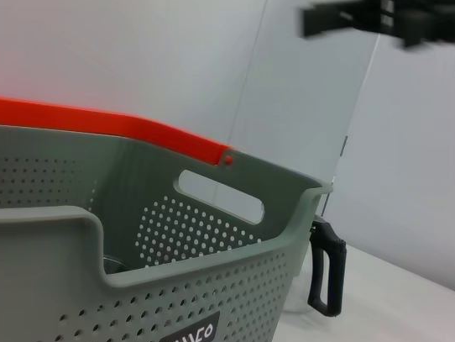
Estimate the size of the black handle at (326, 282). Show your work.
Actual size ≈ 10.9 cm
Edge pixels: (325, 316), (329, 224)
Apparent size = √((329 - 325)² + (316 - 224)²) = 92 px
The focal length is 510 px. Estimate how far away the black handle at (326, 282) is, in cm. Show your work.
Depth = focal length × actual size / apparent size = 510 × 10.9 / 92 = 60.4 cm
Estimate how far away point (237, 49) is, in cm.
68.4
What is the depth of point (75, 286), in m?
0.22
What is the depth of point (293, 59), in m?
0.79
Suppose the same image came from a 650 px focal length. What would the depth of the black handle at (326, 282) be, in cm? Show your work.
Depth = focal length × actual size / apparent size = 650 × 10.9 / 92 = 77.0 cm
